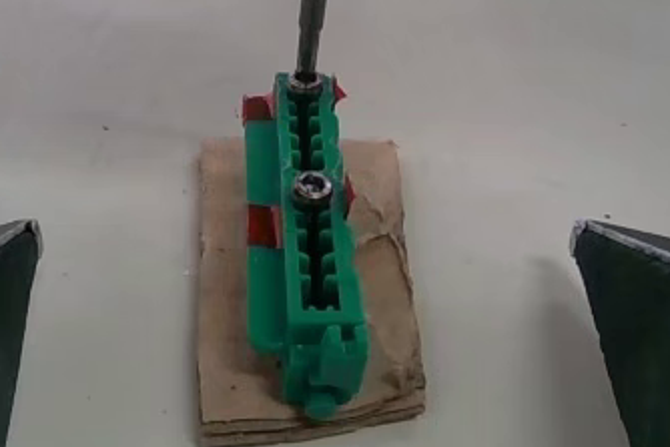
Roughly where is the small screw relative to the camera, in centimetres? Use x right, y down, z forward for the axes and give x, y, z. 0.8, 0.1, 9.2
